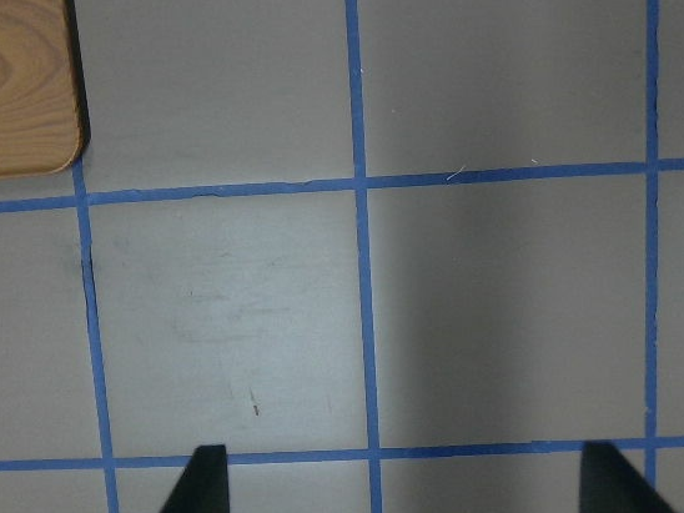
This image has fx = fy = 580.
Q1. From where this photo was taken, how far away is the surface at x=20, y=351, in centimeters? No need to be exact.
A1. I'd estimate 52 centimeters.

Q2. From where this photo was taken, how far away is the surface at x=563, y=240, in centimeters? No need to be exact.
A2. 48 centimeters.

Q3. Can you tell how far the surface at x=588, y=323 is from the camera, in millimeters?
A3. Estimated at 487 millimeters.

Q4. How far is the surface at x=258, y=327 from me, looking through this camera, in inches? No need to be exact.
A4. Estimated at 20 inches.

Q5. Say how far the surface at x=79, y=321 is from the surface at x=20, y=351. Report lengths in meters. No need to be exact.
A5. It's about 0.06 meters.

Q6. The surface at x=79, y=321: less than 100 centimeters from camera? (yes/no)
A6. Yes

